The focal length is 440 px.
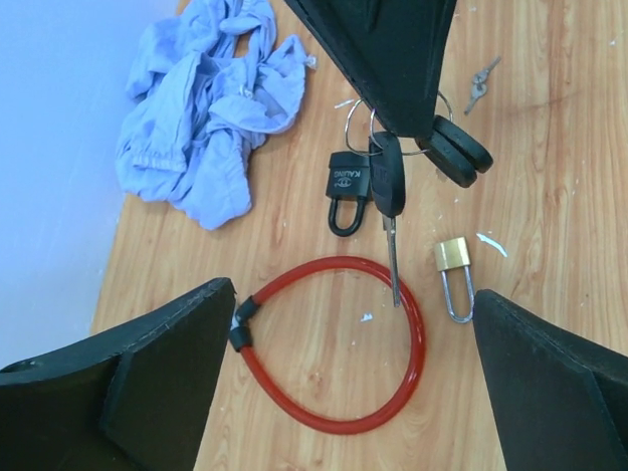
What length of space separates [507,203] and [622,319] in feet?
0.421

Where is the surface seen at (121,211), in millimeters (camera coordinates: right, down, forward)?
(-310, -39, 732)

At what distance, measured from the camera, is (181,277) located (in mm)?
598

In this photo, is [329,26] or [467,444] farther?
[467,444]

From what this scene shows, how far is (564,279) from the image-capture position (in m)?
0.326

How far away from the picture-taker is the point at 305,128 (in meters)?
0.539

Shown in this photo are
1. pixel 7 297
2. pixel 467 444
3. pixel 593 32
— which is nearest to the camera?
pixel 467 444

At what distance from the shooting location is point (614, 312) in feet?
0.982

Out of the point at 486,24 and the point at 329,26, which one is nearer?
the point at 329,26

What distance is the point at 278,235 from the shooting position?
517 millimetres

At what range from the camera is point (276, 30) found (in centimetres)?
62.4

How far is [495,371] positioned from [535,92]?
0.345 m

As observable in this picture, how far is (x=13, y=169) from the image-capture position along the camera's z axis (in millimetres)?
617

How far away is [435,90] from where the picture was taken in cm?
13.1

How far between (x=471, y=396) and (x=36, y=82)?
2.248 feet

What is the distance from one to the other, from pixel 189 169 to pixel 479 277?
0.402 meters

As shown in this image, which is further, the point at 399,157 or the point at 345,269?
the point at 345,269

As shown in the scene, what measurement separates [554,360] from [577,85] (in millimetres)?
365

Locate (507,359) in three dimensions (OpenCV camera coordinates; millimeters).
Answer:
(52, 33, 110)

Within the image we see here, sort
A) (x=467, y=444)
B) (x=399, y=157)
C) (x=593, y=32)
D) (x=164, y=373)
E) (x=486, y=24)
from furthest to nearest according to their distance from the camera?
1. (x=486, y=24)
2. (x=593, y=32)
3. (x=467, y=444)
4. (x=399, y=157)
5. (x=164, y=373)

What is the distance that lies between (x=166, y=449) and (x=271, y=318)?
38.9 cm

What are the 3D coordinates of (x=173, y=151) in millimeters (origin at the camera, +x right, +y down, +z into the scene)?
(-183, -111, 589)

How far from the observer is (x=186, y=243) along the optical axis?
2.009ft
